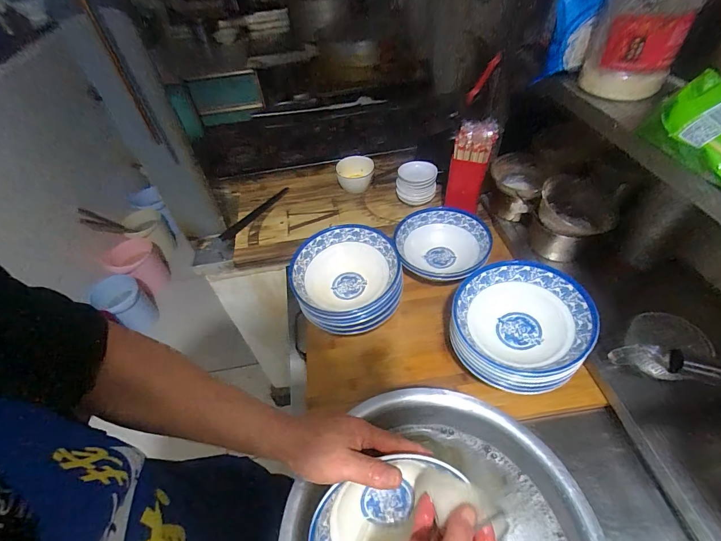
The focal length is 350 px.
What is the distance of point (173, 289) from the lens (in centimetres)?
205.3

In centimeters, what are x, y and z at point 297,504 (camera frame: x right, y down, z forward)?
(-7.7, 28.3, 42.3)

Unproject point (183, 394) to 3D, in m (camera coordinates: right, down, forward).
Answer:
(-0.190, 0.132, 0.373)

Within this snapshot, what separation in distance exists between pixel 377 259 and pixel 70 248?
1919mm

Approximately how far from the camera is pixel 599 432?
0.568 m

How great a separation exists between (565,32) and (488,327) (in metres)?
0.472

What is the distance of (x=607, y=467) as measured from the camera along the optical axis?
1.762 feet

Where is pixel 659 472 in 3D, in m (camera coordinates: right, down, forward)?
(0.417, 0.282, 0.491)

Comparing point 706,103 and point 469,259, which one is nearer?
point 706,103

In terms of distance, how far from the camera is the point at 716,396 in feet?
1.782

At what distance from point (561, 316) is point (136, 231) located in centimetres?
209.9

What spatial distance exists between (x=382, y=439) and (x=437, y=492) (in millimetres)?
77

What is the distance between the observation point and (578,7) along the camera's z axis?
0.515 m

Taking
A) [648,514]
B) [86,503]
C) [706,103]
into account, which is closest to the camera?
[86,503]

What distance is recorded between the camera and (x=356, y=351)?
65.4cm

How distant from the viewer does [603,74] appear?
49.0 cm

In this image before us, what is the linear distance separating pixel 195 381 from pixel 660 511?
25.56 inches

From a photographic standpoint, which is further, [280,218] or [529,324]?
[280,218]

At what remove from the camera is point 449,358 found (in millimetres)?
634

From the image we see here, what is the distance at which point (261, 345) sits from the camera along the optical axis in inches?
45.95

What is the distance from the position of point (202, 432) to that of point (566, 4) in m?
0.758

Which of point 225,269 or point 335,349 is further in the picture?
point 225,269

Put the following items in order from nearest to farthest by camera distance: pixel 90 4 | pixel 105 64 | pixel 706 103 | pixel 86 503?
pixel 86 503, pixel 706 103, pixel 90 4, pixel 105 64
